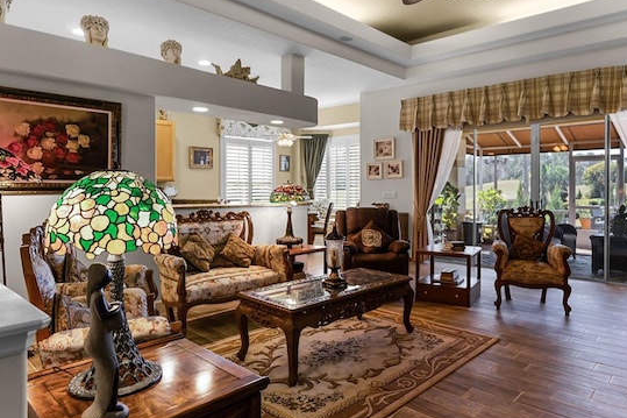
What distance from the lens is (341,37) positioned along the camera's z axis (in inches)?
212

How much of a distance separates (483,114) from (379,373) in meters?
4.54

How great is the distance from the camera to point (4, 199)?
3.82 m

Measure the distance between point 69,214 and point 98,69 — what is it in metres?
3.19

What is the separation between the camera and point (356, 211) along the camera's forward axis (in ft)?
18.8

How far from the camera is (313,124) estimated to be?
5.97 m

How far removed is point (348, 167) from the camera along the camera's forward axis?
33.8 ft

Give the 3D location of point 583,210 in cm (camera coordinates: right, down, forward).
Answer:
(378, 2, 575)

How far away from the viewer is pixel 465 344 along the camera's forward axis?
3.39m

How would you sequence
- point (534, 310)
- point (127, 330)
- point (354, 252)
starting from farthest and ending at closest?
point (354, 252), point (534, 310), point (127, 330)

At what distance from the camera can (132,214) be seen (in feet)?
4.52

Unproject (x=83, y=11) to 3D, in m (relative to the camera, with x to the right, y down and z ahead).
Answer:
(-2.42, -2.09, 4.52)

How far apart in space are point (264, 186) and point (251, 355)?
23.3 ft

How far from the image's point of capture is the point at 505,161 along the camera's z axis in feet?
21.2

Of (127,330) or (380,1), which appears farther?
(380,1)

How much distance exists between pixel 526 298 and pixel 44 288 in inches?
181

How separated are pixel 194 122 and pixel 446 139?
5074 millimetres

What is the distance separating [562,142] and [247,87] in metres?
4.42

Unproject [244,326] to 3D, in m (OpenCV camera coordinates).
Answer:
(-0.50, 0.86, 3.17)

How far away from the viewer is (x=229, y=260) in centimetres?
458

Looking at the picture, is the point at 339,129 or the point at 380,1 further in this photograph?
the point at 339,129

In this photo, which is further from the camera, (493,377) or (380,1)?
(380,1)

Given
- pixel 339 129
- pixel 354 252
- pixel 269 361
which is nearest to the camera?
pixel 269 361
